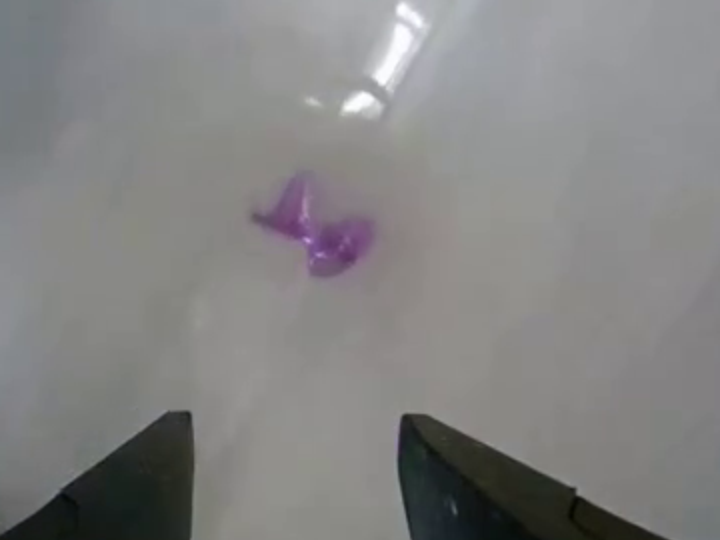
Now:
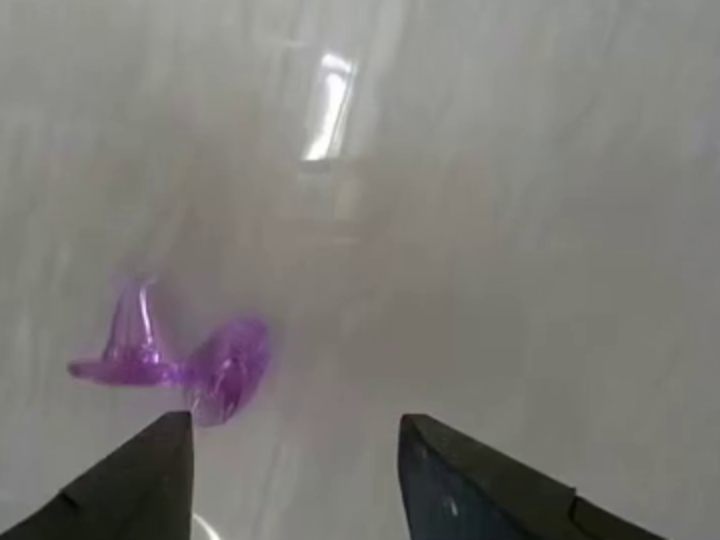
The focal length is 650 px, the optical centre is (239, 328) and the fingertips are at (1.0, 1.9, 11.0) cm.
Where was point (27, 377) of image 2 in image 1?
[226, 217]
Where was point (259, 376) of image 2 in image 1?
[360, 253]
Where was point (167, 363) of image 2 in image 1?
[310, 229]
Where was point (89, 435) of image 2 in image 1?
[256, 275]
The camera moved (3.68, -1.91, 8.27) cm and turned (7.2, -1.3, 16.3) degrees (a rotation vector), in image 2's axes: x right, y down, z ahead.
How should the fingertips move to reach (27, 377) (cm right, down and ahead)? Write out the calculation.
In image 1: (226, 217)
Lens distortion: small
With the camera's turn undone = (226, 217) rotated by (-7.2, 1.3, -16.3) degrees = (222, 305)
Parallax in x = 222 - 27 = 195 px
Pixels from centre = 222 - 239 = -17 px
Depth = (focal length * move right - pixels from centre * move ahead) / parallax = (650 * 3.68 - (-17) * 8.27) / 195 = (2392 - (-140.59)) / 195 = 2532.59 / 195 = 13.0 cm
Right of the camera = (x - centre x) * depth / focal length = (27 - 239) * 13.0 / 650 = -4.2 cm
Down from the camera = (y - centre y) * depth / focal length = (377 - 328) * 13.0 / 650 = 1.0 cm
From the fingertips = (right, down, depth) - fingertips = (-4.2, 1.0, 13.0) - (1.0, 1.9, 11.0) = (-5.2, -0.9, 2.0) cm
If I closed now, would that point be between the fingertips? no
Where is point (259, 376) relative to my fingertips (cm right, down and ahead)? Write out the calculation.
In image 1: (360, 253)
Lens distortion: small
With the camera's turn undone = (360, 253) rotated by (-7.2, 1.3, -16.3) degrees = (360, 301)
Parallax in x = 360 - 259 = 101 px
Pixels from centre = 360 - 239 = 121 px
Depth = (focal length * move right - pixels from centre * move ahead) / parallax = (650 * 3.68 - 121 * 8.27) / 101 = (2392 - 1000.67) / 101 = 1391.33 / 101 = 13.8 cm
Right of the camera = (x - centre x) * depth / focal length = (259 - 239) * 13.8 / 650 = 0.4 cm
Down from the camera = (y - centre y) * depth / focal length = (376 - 328) * 13.8 / 650 = 1.0 cm
From the fingertips = (right, down, depth) - fingertips = (0.4, 1.0, 13.8) - (1.0, 1.9, 11.0) = (-0.6, -0.9, 2.8) cm
If I closed now, would that point be between the fingertips? no
